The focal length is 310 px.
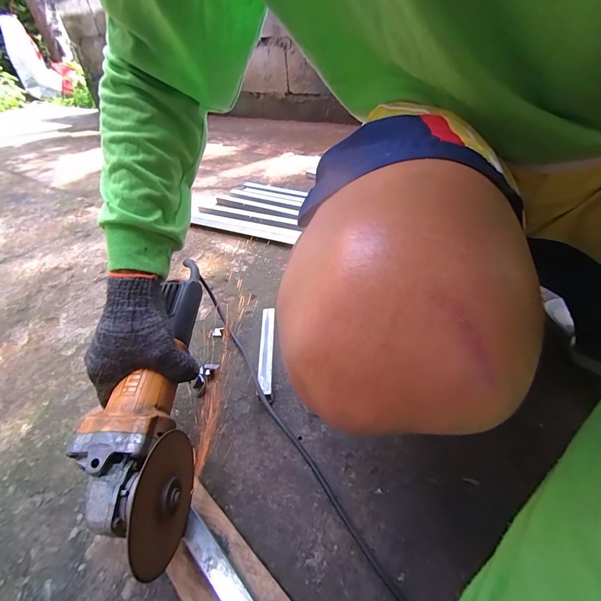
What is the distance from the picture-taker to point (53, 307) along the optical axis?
61.0 cm

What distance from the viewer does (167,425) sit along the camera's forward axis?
0.953ft

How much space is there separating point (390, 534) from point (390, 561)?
0.021 metres

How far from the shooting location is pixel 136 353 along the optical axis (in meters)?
0.295

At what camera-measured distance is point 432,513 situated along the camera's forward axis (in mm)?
313

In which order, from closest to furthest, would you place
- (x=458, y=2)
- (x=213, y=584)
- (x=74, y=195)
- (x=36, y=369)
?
(x=458, y=2) < (x=213, y=584) < (x=36, y=369) < (x=74, y=195)

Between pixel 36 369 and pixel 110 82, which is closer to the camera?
pixel 110 82

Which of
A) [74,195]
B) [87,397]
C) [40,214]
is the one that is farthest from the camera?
[74,195]

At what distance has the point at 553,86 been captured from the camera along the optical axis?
0.174m

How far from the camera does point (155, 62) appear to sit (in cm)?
28.4

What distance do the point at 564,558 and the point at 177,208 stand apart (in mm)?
383

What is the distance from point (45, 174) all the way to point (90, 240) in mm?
851

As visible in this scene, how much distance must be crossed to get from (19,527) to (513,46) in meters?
0.579

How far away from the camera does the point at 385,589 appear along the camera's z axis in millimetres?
269

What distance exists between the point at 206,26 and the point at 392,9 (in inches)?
6.22

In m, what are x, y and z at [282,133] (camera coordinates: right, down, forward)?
(-0.085, -0.800, 1.488)

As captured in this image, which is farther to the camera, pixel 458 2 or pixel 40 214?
pixel 40 214

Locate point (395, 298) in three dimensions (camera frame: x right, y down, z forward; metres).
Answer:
(0.031, -0.001, 0.102)

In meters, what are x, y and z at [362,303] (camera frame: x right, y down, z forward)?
(0.021, 0.001, 0.105)

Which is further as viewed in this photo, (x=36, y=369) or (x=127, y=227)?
(x=36, y=369)

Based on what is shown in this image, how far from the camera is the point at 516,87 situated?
18.3 cm

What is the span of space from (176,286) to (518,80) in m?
0.359

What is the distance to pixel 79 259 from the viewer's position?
744 mm
